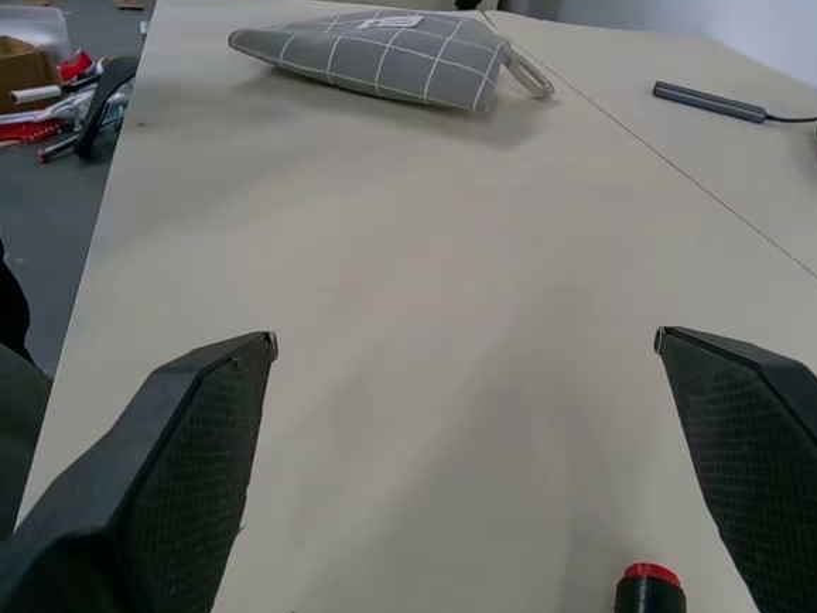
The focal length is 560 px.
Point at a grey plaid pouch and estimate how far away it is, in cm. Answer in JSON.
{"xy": [426, 57], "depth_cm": 43.3}
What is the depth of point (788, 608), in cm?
6.7
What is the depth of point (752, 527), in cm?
7.3
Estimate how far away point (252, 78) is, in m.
0.481
